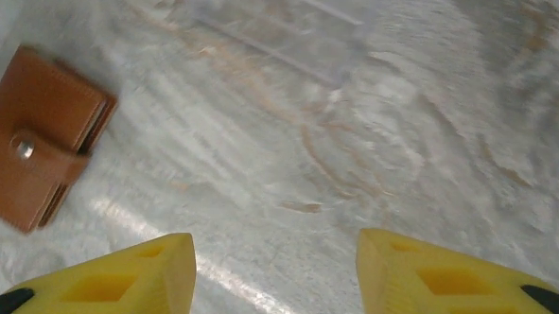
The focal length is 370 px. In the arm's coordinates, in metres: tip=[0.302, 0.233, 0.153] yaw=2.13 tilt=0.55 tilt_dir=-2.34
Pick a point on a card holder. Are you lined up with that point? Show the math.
Card holder: pixel (46, 116)
Spot straight below the gripper: (307, 185)
Gap right in the picture: about -0.160 m
Gap up in the picture: about 0.046 m
Picture right, in the arm's axes = (cos(yaw), sin(yaw)) = (cos(2.13), sin(2.13)) = (-0.531, 0.848)
Picture up, in the arm's axes = (-sin(yaw), cos(yaw)) = (-0.848, -0.531)
Move = gap right * picture right + gap up * picture up = -0.160 * (-0.531, 0.848) + 0.046 * (-0.848, -0.531) = (0.046, -0.160) m
New position = tip + move = (0.302, 0.233) + (0.046, -0.160) = (0.348, 0.073) m
Length of the move = sqrt(0.046^2 + (-0.160)^2) = 0.166 m
Lined up (within 0.02 m)? 0.166 >= 0.02, so no
